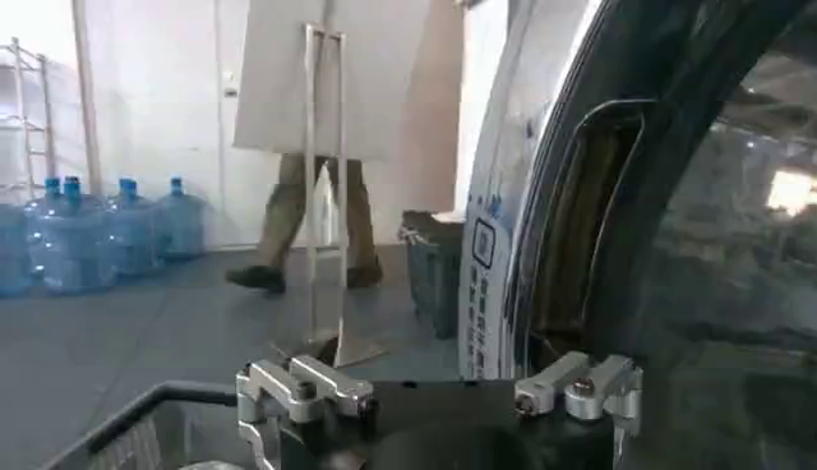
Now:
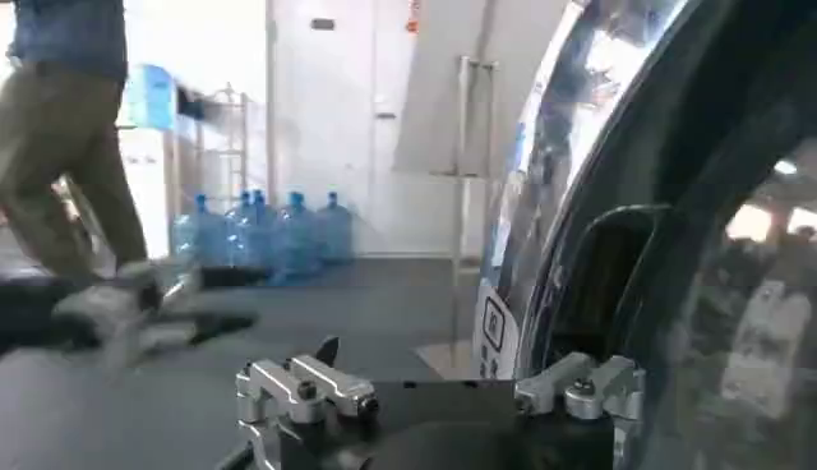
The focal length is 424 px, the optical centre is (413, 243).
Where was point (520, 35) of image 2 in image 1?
[366, 8]
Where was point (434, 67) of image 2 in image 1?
[275, 32]
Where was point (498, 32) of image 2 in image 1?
[343, 2]
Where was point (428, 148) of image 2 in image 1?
[273, 123]
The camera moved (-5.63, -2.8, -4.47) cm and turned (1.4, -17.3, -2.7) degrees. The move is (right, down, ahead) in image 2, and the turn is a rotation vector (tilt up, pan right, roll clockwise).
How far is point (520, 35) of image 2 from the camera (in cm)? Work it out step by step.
In image 1: (366, 8)
Lens distortion: small
With the camera's turn undone = (366, 8) rotated by (-1.4, 17.3, 2.7) degrees = (506, 19)
Shift in y = 19 - 35 = -16 px
Pixels from centre = 19 - 243 = -224 px
Depth = (focal length * move down - pixels from centre * move ahead) / shift = (424 * (-2.8) - (-224) * (-4.47)) / (-16) = (-1187.2 - 1001.28) / (-16) = -2188.48 / (-16) = 136.8 cm
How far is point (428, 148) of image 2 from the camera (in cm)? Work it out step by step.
In image 1: (273, 123)
Lens distortion: small
With the camera's turn undone = (273, 123) rotated by (-1.4, 17.3, 2.7) degrees = (411, 137)
Shift in x = 411 - 428 = -17 px
Pixels from centre = 411 - 413 = -2 px
Depth = (focal length * move right - pixels from centre * move ahead) / shift = (424 * (-5.63) - (-2) * (-4.47)) / (-17) = (-2387.12 - 8.94) / (-17) = -2396.06 / (-17) = 140.9 cm
